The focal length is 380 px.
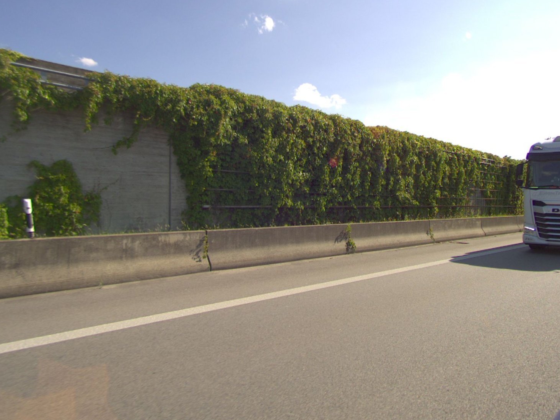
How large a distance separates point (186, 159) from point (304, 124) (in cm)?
436

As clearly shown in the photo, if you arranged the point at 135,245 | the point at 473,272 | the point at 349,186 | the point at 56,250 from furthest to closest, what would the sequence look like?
the point at 349,186 → the point at 473,272 → the point at 135,245 → the point at 56,250

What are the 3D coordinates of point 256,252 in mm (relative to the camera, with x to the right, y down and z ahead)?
(-587, 997, 9369)

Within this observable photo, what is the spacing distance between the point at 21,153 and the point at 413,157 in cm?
1436

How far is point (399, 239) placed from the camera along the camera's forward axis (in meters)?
13.4

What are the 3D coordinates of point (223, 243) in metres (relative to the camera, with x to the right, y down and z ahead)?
(-1.32, 0.74, 8.86)

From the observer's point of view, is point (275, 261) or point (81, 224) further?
point (275, 261)

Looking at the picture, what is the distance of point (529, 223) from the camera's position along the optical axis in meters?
12.2

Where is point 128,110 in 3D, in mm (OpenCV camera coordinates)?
(-3720, -2348, 9331)

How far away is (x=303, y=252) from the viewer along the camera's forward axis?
10.3m

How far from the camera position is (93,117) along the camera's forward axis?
8537mm

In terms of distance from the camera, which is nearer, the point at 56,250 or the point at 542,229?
the point at 56,250

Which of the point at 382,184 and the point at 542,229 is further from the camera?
the point at 382,184

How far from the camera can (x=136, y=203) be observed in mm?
9553

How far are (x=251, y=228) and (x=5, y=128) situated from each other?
254 inches

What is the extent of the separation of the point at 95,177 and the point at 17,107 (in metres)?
2.01

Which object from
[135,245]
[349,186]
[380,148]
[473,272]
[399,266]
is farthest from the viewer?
[380,148]

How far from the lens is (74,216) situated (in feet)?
28.0

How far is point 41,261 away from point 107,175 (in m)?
3.04

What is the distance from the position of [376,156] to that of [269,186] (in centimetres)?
560

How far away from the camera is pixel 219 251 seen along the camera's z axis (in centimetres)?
879

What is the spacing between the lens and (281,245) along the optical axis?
10.0 m

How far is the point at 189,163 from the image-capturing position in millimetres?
10211
